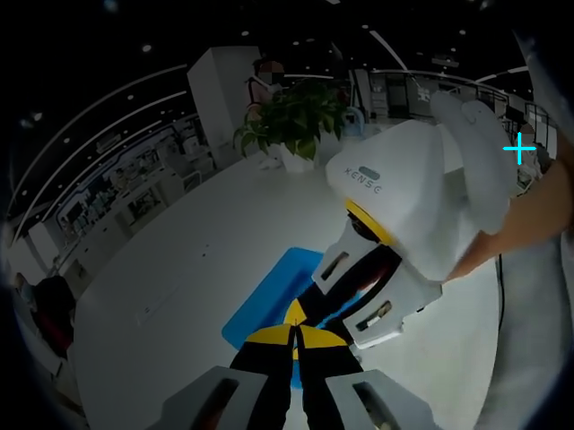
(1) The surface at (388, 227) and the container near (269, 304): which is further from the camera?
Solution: container near (269, 304)
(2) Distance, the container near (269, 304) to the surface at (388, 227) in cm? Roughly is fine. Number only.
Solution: 24
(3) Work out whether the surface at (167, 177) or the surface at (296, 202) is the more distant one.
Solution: surface at (167, 177)
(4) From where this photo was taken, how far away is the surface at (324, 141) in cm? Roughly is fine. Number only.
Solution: 100
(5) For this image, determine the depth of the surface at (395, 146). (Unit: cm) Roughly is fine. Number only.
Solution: 6
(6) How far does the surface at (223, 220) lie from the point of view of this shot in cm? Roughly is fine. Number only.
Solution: 53
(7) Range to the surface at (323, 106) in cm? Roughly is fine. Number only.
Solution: 50
